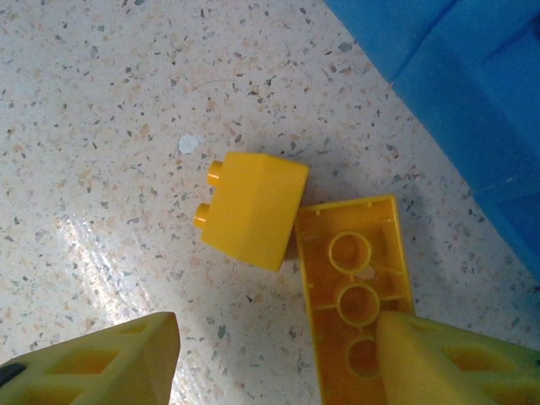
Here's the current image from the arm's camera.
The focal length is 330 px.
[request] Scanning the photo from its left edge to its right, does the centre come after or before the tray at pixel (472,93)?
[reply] before
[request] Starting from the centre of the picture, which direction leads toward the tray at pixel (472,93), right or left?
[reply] right
